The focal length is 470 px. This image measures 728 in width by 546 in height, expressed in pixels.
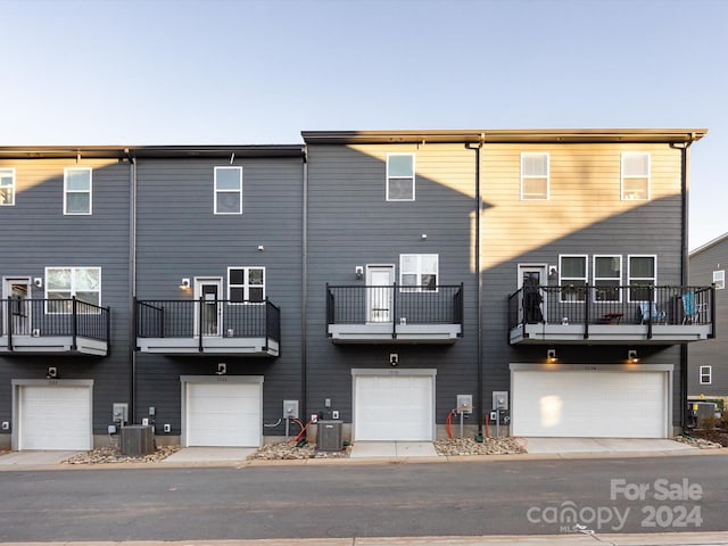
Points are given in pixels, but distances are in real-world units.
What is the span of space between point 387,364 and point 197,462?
5.08 meters

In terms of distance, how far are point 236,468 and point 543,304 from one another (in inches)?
326

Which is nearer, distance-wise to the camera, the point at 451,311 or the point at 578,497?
the point at 578,497

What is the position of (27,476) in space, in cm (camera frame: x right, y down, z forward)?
(-706, 426, 993)

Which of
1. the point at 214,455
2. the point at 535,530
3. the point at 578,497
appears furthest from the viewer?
the point at 214,455

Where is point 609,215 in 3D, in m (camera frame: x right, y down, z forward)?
(6.51, -1.53, 12.56)

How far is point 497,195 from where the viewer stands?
41.6 feet

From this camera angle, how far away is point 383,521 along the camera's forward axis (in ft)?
21.6

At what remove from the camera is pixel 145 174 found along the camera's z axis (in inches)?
506

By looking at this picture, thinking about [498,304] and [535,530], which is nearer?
[535,530]

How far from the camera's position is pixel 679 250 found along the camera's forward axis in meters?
12.5

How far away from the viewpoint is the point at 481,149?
12.8 m

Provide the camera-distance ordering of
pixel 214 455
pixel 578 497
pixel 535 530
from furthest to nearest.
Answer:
pixel 214 455 → pixel 578 497 → pixel 535 530

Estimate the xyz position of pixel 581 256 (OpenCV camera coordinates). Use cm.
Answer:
(576, -44, 1250)

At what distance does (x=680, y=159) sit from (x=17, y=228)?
1790cm

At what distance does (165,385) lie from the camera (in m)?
12.5

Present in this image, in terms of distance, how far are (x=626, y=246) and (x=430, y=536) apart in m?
9.78

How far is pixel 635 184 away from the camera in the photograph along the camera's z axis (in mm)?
12617

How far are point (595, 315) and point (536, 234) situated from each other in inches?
101

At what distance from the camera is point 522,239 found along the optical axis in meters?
12.6

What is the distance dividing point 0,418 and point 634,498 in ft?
48.7

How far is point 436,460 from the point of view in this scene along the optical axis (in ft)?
34.5

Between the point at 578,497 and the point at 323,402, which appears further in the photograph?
the point at 323,402
